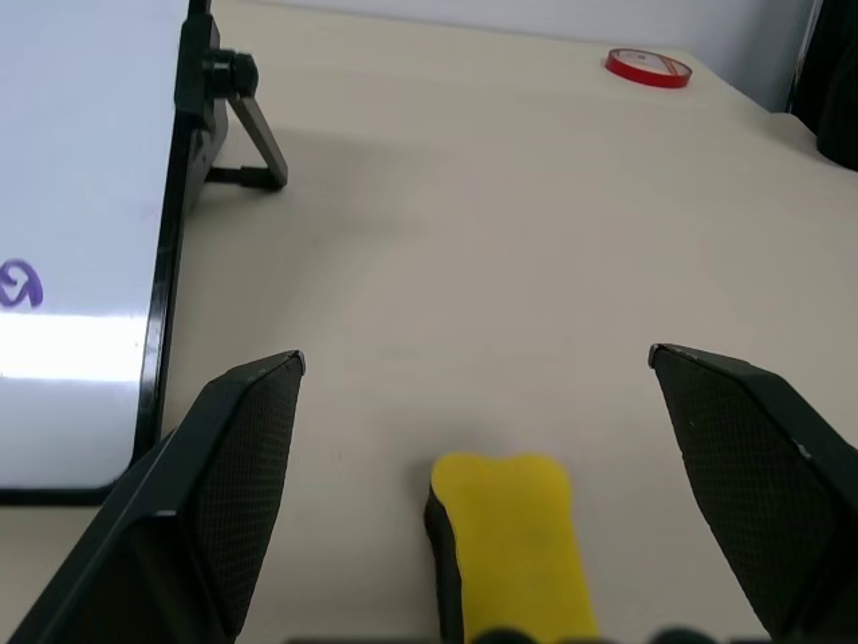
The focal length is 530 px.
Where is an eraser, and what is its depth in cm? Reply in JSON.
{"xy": [515, 544], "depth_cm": 13.8}
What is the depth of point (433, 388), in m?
0.19
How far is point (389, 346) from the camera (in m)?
0.20
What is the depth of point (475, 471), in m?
0.15
